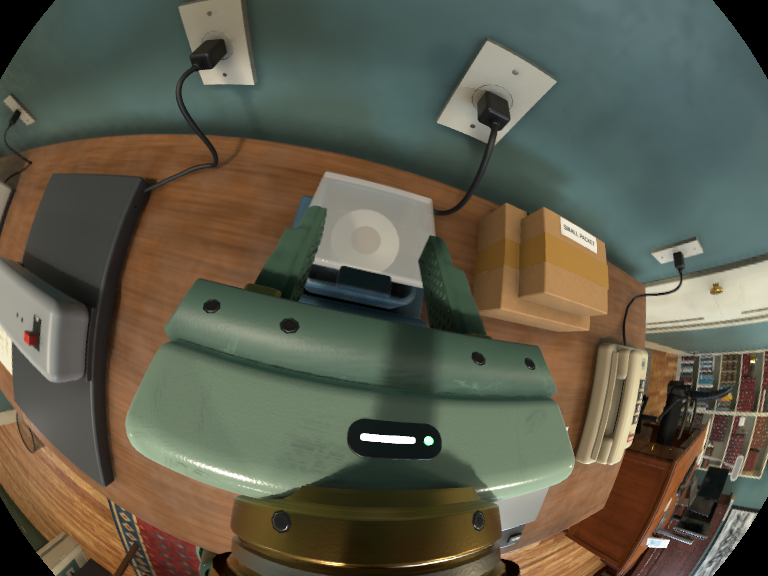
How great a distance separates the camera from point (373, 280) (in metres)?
0.14

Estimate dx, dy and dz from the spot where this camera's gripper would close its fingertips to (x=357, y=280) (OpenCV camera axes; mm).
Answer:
(-9, 26, -8)

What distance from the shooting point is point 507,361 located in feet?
0.23

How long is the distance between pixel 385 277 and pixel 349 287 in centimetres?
2.2

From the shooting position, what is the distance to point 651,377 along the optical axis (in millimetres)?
1566

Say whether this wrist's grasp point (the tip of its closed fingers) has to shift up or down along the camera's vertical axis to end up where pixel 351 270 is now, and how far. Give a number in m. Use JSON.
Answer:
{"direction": "down", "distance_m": 0.021}

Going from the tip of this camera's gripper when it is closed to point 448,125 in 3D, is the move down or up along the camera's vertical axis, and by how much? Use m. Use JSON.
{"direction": "up", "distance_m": 0.145}

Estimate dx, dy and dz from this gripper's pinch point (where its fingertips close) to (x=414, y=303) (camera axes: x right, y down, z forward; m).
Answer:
(0.034, 0.045, 0.100)

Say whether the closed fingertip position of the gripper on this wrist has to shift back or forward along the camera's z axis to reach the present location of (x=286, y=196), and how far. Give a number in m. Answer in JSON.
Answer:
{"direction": "forward", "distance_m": 0.119}

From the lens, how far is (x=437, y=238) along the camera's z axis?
0.480ft

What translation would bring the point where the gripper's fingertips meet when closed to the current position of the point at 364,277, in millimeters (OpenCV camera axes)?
(-6, 25, -6)

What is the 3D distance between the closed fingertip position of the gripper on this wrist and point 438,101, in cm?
18.5

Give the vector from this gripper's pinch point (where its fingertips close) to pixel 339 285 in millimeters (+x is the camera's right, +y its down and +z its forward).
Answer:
(-19, 29, -11)

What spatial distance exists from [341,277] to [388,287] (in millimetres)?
26

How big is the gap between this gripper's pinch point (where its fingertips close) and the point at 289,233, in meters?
0.06

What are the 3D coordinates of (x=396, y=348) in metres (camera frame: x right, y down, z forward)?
(0.003, 0.015, 0.063)

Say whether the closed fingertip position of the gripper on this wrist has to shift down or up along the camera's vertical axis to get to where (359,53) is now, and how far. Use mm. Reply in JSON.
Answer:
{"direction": "up", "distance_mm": 184}

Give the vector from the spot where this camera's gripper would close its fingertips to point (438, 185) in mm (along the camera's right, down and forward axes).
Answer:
(74, -100, 162)

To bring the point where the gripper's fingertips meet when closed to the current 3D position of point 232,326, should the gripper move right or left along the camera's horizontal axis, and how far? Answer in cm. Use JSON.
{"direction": "left", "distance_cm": 3.0}
